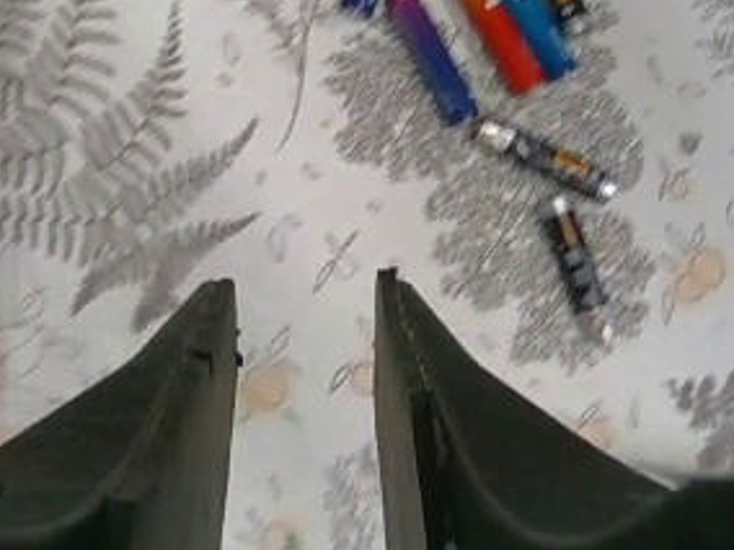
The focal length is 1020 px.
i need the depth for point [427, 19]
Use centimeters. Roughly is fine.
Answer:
29 cm.
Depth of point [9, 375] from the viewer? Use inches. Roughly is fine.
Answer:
12 in.
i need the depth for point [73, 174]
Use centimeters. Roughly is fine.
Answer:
30 cm.
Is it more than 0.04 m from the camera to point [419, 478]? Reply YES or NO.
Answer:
YES.
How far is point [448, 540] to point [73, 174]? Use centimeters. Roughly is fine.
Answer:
25 cm.
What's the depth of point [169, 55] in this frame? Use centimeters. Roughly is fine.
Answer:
30 cm.
